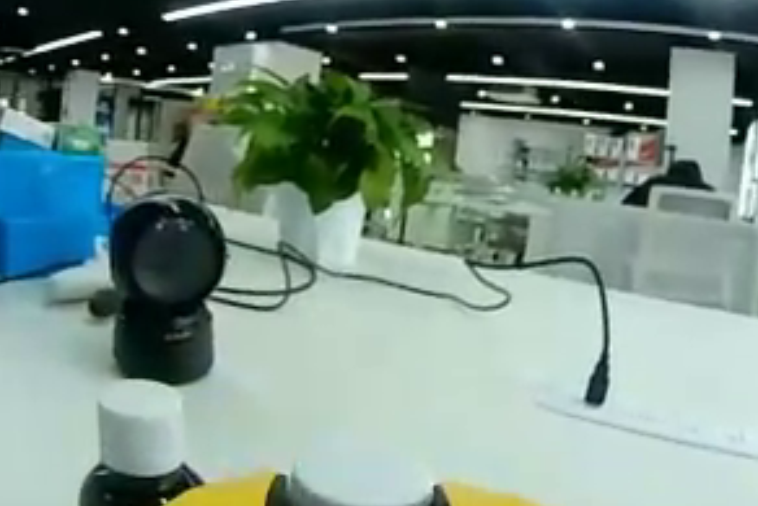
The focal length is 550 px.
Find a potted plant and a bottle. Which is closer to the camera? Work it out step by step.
Potted plant: at (338, 149), depth ≈ 80.6 cm
Bottle: at (141, 473), depth ≈ 14.3 cm
Comparison: 14.3 < 80.6
Closer: bottle
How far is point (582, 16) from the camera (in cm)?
460.4
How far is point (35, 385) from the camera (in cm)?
32.8
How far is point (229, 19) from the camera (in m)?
5.11
